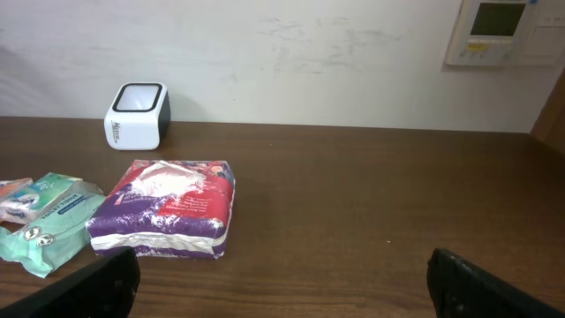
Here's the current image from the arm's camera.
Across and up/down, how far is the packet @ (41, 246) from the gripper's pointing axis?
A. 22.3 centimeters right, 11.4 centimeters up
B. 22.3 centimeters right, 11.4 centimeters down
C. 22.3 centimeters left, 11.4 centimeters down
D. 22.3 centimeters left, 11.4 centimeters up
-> C
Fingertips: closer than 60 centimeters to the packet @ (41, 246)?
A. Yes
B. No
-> A
